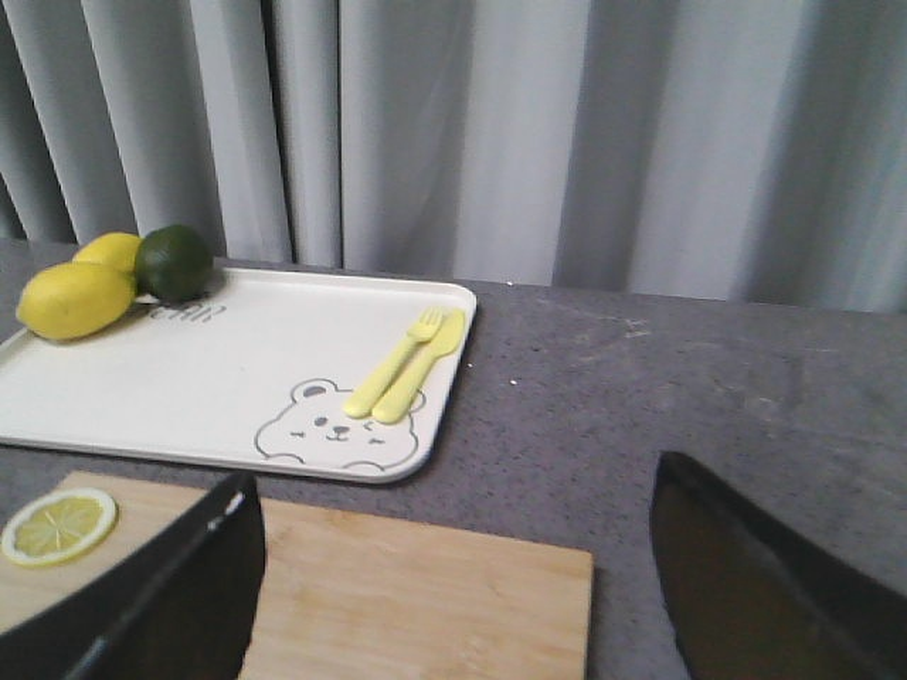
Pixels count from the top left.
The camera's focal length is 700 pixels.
Q: With 12 o'clock as straight ahead, which is closer to the direction of the lemon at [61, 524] for a viewer in front of the camera looking back at it: 3 o'clock or 9 o'clock?
A: 3 o'clock
Q: With pixel x increasing to the right, is the image centre's x minus the lemon's x-coordinate positive or negative?
A: Positive
